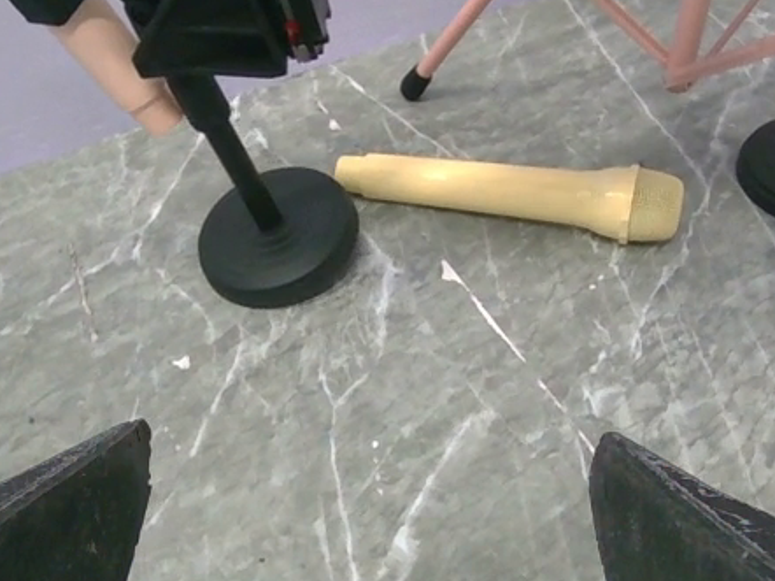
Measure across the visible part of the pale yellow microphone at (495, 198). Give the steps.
Physical span: about 22.2 cm
Edges: (352, 192), (681, 206)
Apparent span = sqrt((681 - 352)^2 + (206 - 192)^2) = 329 px
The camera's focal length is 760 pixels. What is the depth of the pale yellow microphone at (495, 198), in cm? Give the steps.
Distance from the camera = focal length * physical span / apparent span = 760 * 22.2 / 329 = 51.3 cm
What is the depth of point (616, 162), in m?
0.56
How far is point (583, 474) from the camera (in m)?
0.40
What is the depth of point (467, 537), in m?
0.38
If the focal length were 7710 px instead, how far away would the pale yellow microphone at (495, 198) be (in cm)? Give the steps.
Distance from the camera = focal length * physical span / apparent span = 7710 * 22.2 / 329 = 520.2 cm
